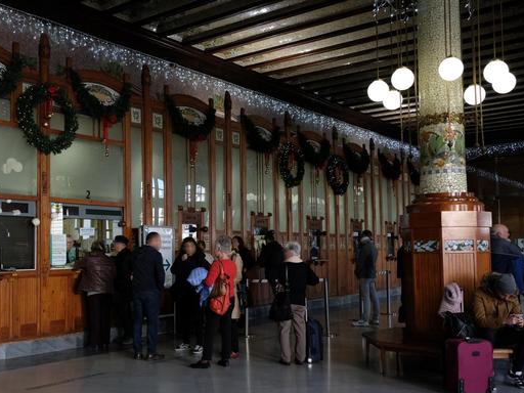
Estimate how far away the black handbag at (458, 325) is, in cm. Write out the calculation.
Opposite edges: (444, 325), (474, 326)
Actual size ≈ 27.6 cm
Size in pixels = √((474 − 444)² + (326 − 325)²) = 30 px
Focal length ≈ 600 px
Depth = focal length × actual size / size in pixels = 600 × 27.6 / 30 = 552.0 cm
